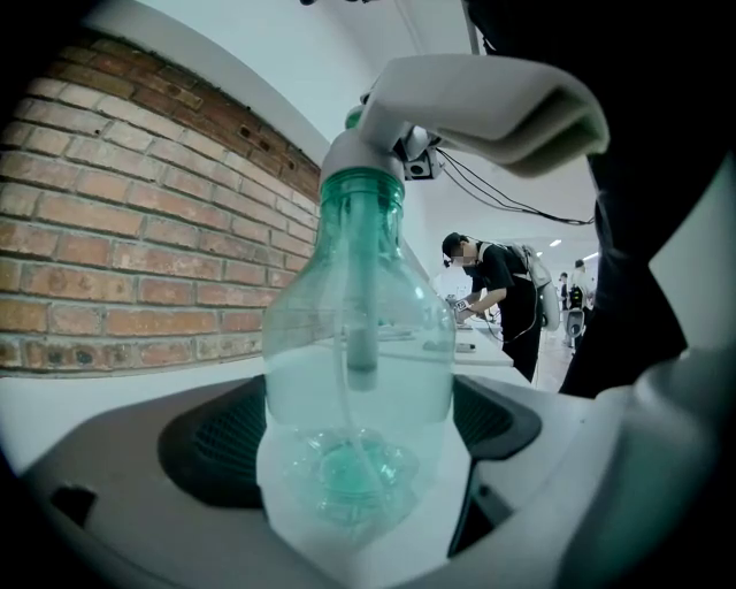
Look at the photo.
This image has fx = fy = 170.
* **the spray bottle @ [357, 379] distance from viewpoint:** 87 mm
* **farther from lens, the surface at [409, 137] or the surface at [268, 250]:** the surface at [268, 250]
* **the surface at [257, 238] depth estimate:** 412 mm
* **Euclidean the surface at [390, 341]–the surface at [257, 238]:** 480 mm
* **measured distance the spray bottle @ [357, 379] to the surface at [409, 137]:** 172 mm
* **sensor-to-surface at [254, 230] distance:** 405 mm
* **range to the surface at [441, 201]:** 2788 mm
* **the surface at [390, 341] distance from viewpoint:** 88 mm
